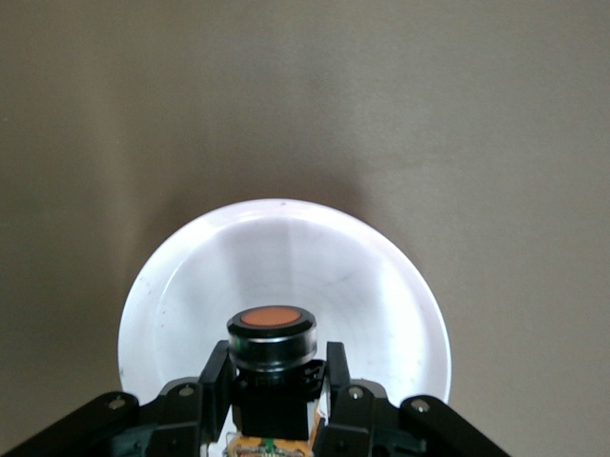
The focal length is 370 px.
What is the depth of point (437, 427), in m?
0.10
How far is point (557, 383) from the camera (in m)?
0.21
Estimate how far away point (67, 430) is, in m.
0.10
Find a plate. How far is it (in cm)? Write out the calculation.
Pixel: (272, 251)
Opposite edges: (127, 300), (437, 303)
Apparent size = √((437 − 127)² + (303 − 300)²) = 310 px
Real size ≈ 17.0 cm
Depth = focal length × real size / apparent size = 370 × 17.0 / 310 = 20.3 cm
